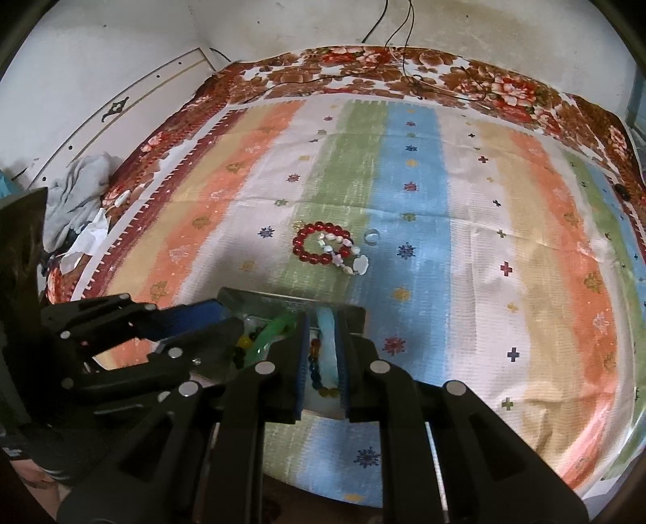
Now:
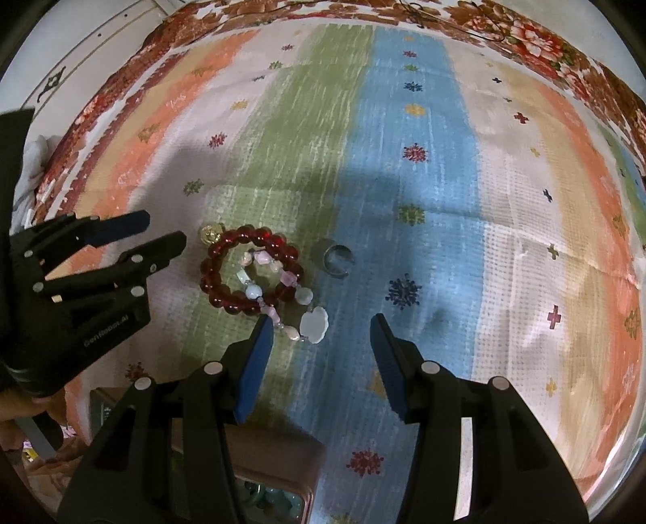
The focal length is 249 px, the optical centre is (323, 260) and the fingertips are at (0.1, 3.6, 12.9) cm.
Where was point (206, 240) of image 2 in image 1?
[295, 228]
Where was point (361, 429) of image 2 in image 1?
[390, 322]
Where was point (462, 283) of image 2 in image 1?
[439, 247]
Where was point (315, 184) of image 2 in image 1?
[356, 203]
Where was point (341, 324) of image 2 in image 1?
[375, 266]
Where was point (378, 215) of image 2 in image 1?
[391, 217]
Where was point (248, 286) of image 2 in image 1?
[324, 246]
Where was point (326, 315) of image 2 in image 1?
[367, 259]
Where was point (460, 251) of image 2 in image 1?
[436, 232]
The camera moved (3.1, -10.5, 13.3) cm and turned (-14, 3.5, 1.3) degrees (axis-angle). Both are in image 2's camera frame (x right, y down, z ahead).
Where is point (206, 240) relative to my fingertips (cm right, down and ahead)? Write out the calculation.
Match in image 1: (295, 228)
Lens distortion: small
Corrected for the turn = (295, 228) rotated by (14, -3.5, -1.3) degrees = (276, 163)
Disparity in y = 163 - 240 = -77 px
Pixels from centre = 163 - 260 = -97 px
Depth = (focal length * move down - pixels from centre * move ahead) / disparity = (249 * (-10.5) - (-97) * 13.3) / (-77) = (-2614.5 - (-1290.1)) / (-77) = -1324.4 / (-77) = 17.2 cm
Right of the camera ~ -8.8 cm
Down from the camera ~ -1.5 cm
Offset = (right, down, depth) - fingertips = (-8.8, -1.5, 17.2) - (0.1, 3.6, 12.9) = (-8.9, -5.1, 4.3) cm
Would closing now pinch that exact spot? no
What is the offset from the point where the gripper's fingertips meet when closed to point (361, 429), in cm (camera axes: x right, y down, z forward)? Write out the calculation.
Match in image 1: (390, 322)
Lens distortion: too large to triangulate
Depth ~ 12.8 cm
Right of the camera ~ 2.4 cm
Down from the camera ~ 10.6 cm
Offset = (right, down, depth) - fingertips = (2.4, 10.6, 12.8) - (0.1, 3.6, 12.9) = (2.3, 7.0, -0.1) cm
Would closing now pinch that exact spot? no
